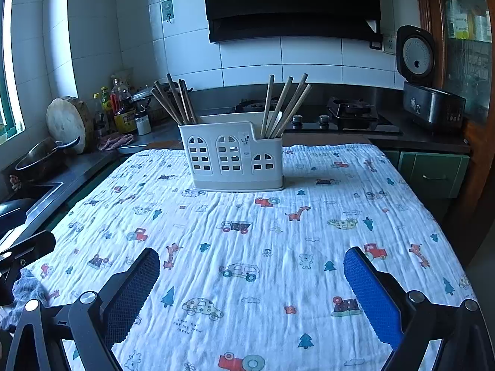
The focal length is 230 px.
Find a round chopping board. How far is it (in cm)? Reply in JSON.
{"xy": [69, 119], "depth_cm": 76.2}
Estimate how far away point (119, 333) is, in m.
0.062
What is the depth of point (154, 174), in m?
0.568
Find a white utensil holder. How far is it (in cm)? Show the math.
Pixel: (226, 156)
Endpoints: (186, 155), (281, 150)
Apparent size = sqrt((281 - 186)**2 + (155 - 150)**2) = 95 px
True size ~ 18.7 cm
Depth = focal length * true size / apparent size = 230 * 18.7 / 95 = 45.3 cm
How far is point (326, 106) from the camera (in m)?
1.111
